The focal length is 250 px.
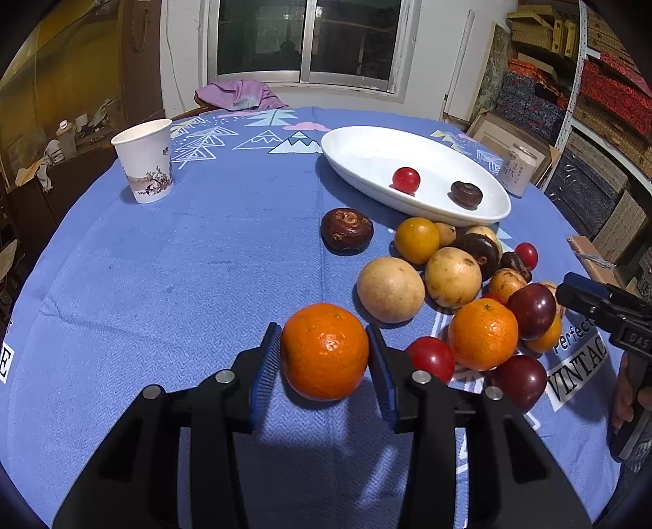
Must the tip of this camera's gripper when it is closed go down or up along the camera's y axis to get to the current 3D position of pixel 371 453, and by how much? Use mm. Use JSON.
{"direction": "down", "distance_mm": 61}

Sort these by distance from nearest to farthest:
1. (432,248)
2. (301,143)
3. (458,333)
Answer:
(458,333)
(432,248)
(301,143)

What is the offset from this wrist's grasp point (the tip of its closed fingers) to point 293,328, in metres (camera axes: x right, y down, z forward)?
(-0.012, -0.009, -0.025)

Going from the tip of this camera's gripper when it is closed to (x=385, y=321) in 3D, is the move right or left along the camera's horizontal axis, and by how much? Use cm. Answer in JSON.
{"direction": "right", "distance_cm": 4.0}

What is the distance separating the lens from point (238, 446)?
0.322 ft

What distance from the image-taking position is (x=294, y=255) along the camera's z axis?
19.3cm

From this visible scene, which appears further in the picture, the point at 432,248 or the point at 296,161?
the point at 296,161

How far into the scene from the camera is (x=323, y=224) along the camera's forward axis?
200 millimetres

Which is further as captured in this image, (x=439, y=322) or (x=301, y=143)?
(x=301, y=143)

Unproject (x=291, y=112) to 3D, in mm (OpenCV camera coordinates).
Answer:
(-69, -345, 477)

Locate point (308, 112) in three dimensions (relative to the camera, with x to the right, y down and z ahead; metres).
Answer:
(-0.031, -0.350, 0.485)

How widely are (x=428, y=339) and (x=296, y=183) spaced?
0.21 metres

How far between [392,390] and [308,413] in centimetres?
6.4

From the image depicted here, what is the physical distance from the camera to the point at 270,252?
0.19 meters

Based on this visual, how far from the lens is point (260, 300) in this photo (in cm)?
16.2

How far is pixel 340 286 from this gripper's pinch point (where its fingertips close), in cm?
5.4

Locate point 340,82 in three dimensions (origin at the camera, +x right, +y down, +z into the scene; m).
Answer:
(0.108, -1.102, 1.185)

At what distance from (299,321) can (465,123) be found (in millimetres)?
1791

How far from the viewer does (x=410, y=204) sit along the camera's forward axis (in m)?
0.20

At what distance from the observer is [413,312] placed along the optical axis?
5.80 inches

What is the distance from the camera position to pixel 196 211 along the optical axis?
8.77 inches

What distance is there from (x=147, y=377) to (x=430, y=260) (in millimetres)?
205

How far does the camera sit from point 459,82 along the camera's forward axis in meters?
1.06

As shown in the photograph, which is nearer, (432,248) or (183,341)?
(183,341)

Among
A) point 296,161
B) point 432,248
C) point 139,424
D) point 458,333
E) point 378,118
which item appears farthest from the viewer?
point 378,118

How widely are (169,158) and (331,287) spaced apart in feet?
0.76

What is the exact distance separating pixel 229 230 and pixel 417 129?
0.54m
